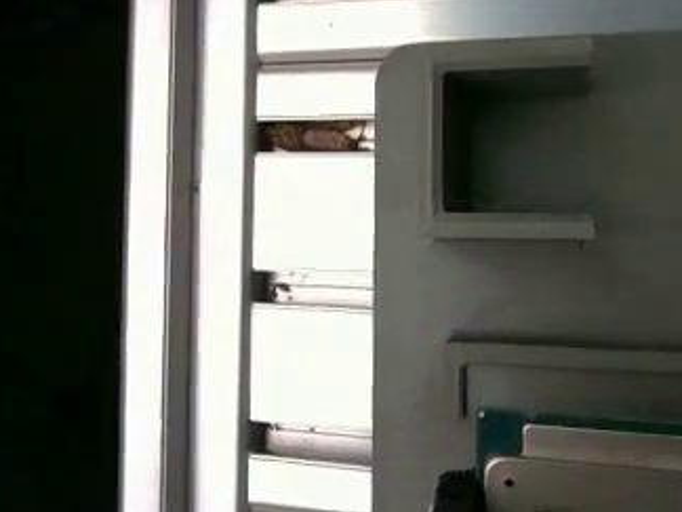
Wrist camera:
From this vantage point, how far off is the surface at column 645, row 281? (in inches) I'd estimate 6.9 in.
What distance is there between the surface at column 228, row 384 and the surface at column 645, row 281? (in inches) It comes to 3.6 in.
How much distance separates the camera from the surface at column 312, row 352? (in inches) I'd say 7.7 in.
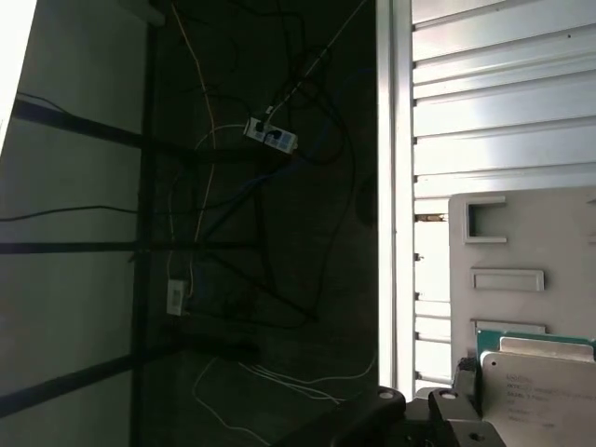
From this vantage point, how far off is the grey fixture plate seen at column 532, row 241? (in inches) I'd estimate 12.3 in.
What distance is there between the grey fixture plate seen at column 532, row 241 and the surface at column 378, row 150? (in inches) It comes to 6.2 in.
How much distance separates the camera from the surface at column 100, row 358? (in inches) I'd say 56.5 in.
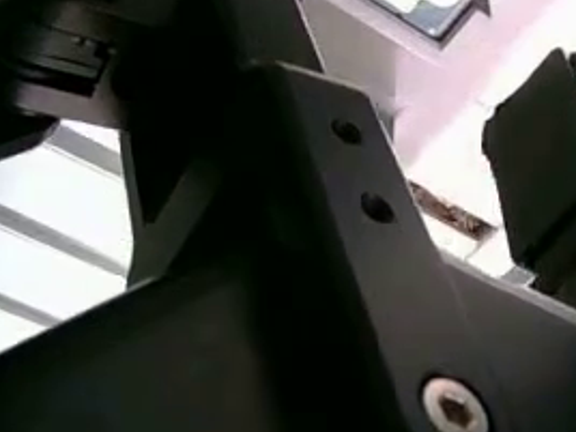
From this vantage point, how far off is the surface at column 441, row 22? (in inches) I'd estimate 7.4 in.
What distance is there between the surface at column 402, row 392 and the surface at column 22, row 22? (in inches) It comes to 2.6 in.
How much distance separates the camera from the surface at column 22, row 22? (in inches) I'd say 4.1 in.
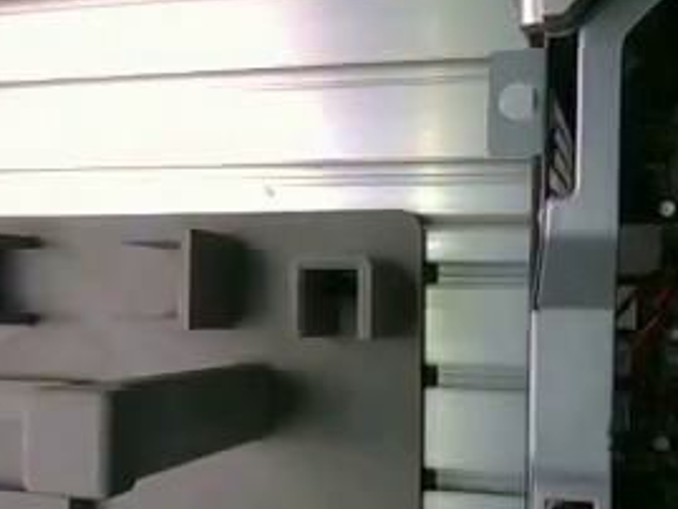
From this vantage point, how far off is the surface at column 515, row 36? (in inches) I'd estimate 13.8 in.
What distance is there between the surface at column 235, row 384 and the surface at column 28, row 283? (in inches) It comes to 4.4 in.
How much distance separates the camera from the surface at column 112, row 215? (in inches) I'd say 15.4 in.
